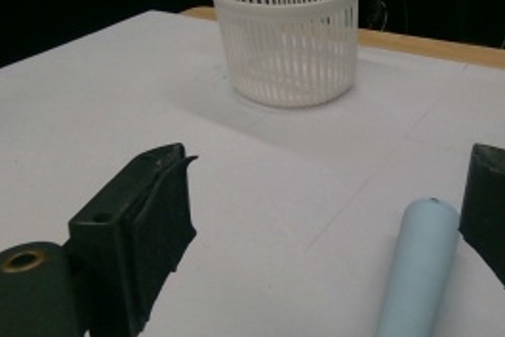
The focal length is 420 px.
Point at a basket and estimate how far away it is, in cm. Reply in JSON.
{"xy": [286, 12], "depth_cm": 30.7}
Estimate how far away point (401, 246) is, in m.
0.20
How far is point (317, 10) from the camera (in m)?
0.31
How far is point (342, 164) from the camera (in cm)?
29.8
